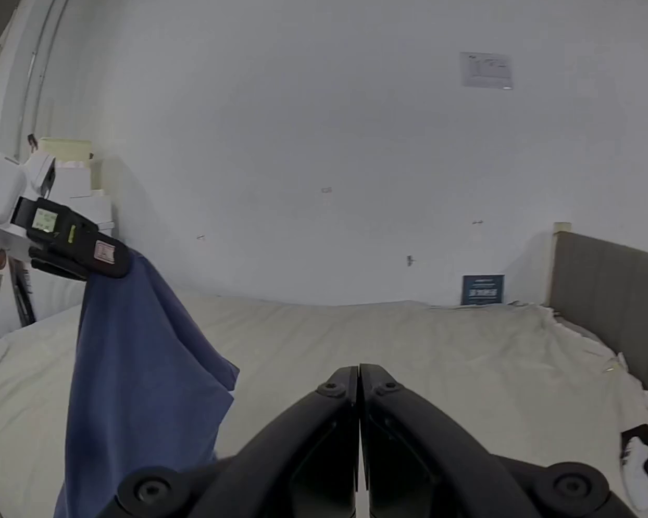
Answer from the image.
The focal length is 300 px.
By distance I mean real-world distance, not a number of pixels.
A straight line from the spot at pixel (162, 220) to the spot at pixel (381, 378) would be 1641 mm long.
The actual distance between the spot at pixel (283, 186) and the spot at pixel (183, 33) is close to 1142 mm.
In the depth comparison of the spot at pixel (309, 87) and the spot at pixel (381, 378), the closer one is the spot at pixel (381, 378).
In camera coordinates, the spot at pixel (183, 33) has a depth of 1233 mm.
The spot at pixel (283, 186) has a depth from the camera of 1232 mm.
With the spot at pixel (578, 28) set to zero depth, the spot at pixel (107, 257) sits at -471 mm.
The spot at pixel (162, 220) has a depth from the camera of 1450 mm.
